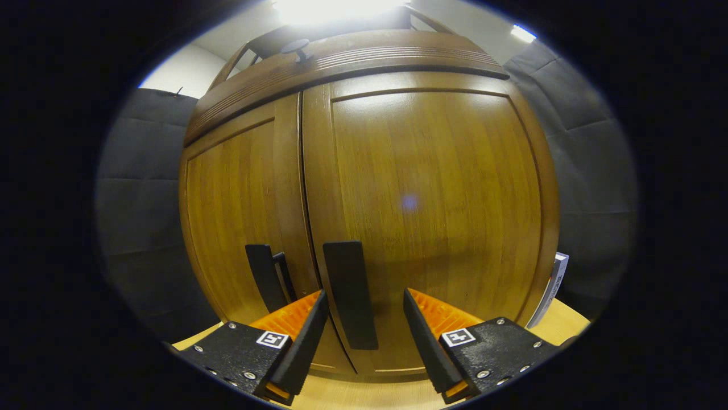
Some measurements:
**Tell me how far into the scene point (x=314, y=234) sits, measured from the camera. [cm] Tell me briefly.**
16.2 centimeters.

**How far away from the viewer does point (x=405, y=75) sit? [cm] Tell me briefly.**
Around 14.1 centimeters.

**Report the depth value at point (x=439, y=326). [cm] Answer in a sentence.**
It's about 8.0 centimeters away.

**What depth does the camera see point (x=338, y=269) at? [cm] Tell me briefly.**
13.2 centimeters or so.

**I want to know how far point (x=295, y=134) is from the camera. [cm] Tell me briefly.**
16.1 centimeters from the camera.

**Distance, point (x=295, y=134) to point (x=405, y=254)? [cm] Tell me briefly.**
Best guess: 16.8 centimeters.

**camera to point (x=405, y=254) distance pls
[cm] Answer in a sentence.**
The camera is 15.1 centimeters from point (x=405, y=254).

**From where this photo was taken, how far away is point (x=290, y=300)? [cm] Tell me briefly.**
Close to 15.7 centimeters.

